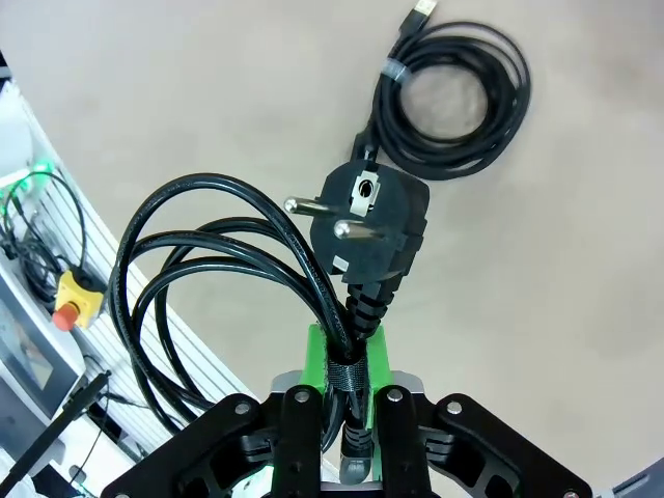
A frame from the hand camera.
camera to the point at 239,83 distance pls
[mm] 267
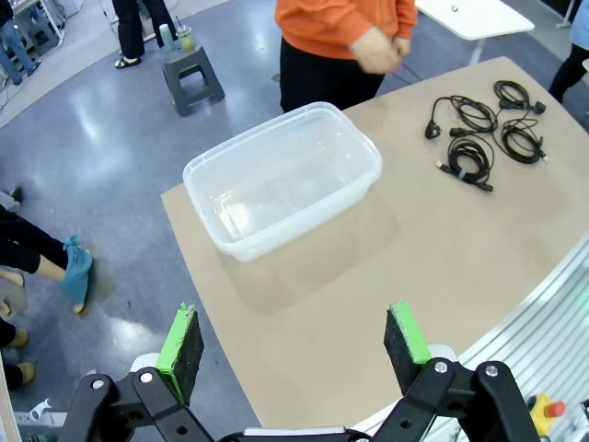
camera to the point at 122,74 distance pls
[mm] 2385
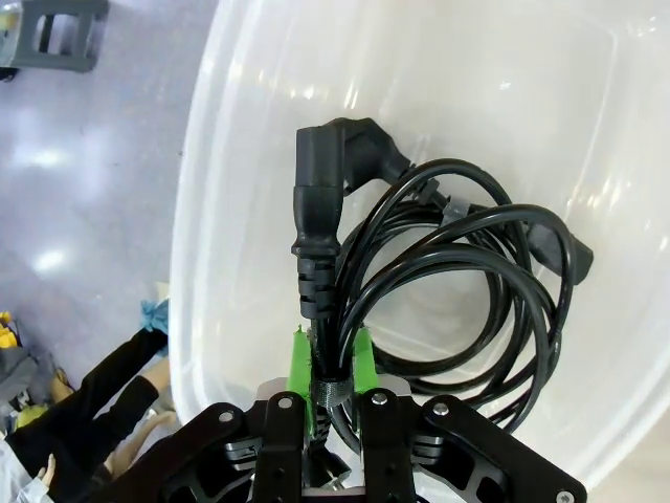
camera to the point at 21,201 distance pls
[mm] 1659
